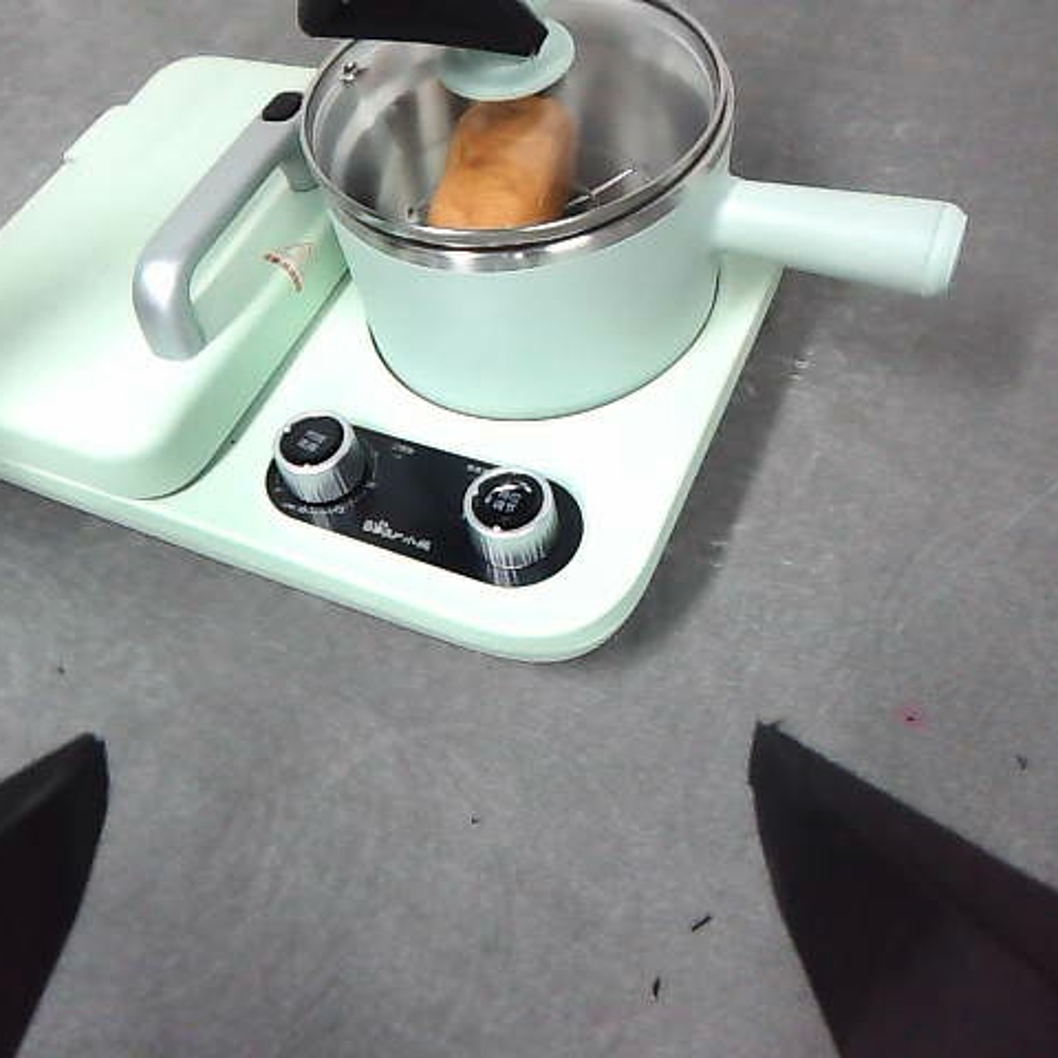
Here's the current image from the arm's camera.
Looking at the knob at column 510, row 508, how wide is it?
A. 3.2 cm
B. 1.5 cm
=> A
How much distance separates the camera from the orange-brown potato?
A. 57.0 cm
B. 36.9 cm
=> B
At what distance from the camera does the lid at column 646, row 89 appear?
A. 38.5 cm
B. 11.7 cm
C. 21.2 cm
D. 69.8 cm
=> A
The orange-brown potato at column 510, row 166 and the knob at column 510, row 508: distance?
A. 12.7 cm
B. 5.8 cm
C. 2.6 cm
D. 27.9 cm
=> A
